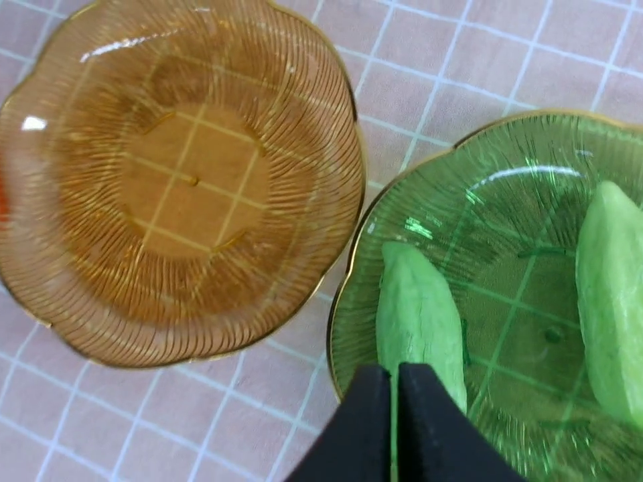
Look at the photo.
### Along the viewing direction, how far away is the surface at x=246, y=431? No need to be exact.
38cm

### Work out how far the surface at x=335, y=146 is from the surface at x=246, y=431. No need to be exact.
18cm

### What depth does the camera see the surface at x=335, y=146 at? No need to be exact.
38cm

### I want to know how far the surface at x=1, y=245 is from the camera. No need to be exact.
40cm

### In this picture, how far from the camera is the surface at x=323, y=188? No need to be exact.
38cm

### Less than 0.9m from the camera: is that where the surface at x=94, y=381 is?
Yes

